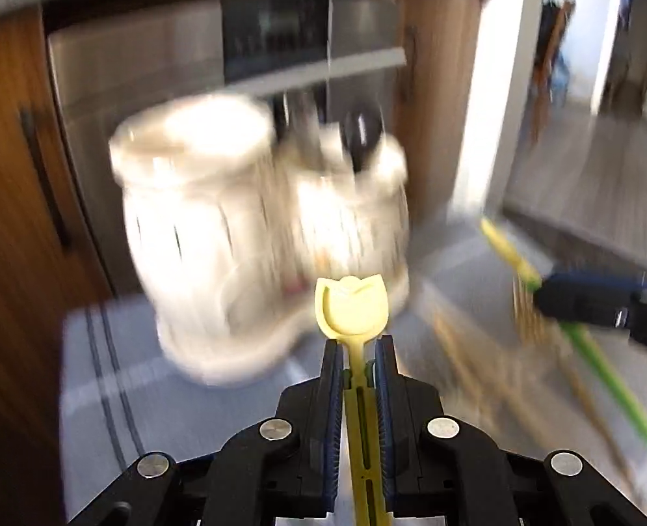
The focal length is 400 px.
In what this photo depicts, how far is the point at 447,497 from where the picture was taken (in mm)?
65

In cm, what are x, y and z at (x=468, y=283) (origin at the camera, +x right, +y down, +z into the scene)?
(12.3, 1.8, 32.6)

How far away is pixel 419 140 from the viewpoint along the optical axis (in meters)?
0.896

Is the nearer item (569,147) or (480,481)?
(480,481)

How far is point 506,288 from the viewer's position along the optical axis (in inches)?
12.62

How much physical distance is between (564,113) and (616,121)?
0.678m

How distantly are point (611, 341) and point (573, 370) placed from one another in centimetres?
5.7

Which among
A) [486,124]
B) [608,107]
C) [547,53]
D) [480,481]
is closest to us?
[480,481]

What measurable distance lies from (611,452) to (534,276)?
0.510 feet

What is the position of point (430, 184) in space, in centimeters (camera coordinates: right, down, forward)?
(29.4, -21.6, 106.1)

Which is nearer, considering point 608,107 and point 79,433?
point 79,433

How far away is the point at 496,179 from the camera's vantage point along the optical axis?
1.204 meters

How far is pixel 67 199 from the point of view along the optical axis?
0.344m

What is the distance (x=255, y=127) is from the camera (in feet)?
0.619

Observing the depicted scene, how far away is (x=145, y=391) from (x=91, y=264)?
22.3cm

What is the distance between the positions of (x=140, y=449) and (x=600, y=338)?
34.8cm

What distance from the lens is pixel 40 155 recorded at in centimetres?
28.6

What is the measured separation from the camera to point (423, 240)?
1.219 ft

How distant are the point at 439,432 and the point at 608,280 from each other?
0.117 meters

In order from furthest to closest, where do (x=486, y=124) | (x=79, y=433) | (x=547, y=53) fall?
1. (x=547, y=53)
2. (x=486, y=124)
3. (x=79, y=433)

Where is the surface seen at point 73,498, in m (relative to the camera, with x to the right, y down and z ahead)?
(-0.155, 0.141, 0.176)

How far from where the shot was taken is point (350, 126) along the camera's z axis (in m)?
0.253

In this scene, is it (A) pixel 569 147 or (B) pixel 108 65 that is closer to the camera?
(B) pixel 108 65
